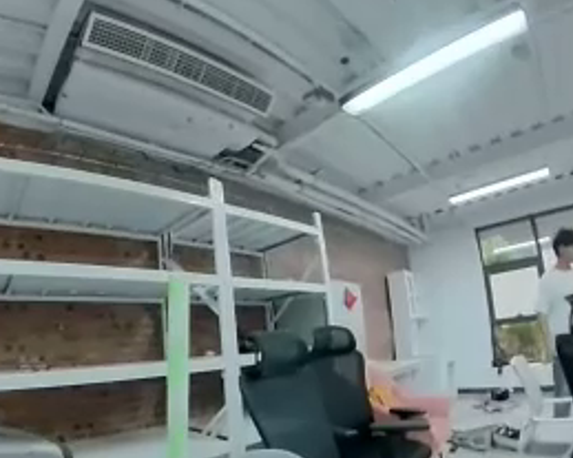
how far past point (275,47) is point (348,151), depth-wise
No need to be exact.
5 feet

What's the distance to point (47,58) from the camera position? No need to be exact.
5 feet

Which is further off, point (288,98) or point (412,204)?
Point (412,204)

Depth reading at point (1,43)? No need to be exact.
4 feet

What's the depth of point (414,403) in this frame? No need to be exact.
7 feet

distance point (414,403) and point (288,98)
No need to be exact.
8 feet

